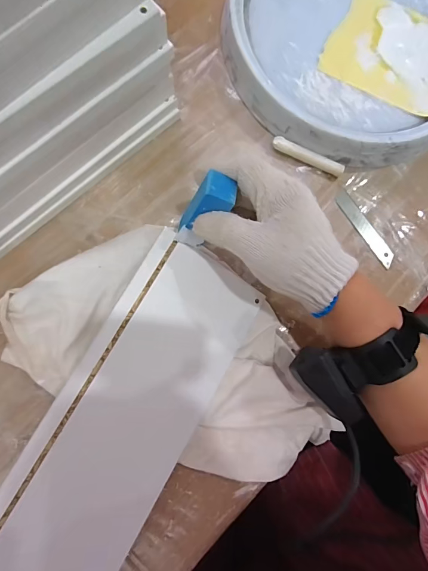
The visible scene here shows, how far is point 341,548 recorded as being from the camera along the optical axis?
36.0 cm

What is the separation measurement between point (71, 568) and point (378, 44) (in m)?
0.600

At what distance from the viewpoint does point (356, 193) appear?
1.273 ft

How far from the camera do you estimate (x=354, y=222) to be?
384mm

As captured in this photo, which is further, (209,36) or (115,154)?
(209,36)

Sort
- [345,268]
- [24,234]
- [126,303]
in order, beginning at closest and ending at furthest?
[345,268], [126,303], [24,234]

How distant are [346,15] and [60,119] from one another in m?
0.341

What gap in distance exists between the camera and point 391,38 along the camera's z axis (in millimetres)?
410

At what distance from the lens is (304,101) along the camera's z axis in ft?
1.266

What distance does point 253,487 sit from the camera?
318mm

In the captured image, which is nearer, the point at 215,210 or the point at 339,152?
the point at 215,210

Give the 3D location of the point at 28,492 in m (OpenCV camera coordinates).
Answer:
(-0.143, 0.163, 0.261)

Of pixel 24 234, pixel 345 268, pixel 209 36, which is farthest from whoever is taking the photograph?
pixel 209 36

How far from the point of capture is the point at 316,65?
1.295 feet

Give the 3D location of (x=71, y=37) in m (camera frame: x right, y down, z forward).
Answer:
(-0.095, -0.166, 0.255)

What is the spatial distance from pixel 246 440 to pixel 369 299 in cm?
17.8

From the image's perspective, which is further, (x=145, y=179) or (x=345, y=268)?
(x=145, y=179)

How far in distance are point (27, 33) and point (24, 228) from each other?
6.68 inches

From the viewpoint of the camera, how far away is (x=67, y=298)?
324 mm

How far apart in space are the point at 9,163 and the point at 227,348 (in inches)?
9.23

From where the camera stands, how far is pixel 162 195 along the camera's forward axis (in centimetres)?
37.6

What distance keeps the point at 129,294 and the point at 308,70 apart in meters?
0.312

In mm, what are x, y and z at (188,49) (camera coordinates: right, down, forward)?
(-26, -258, 411)
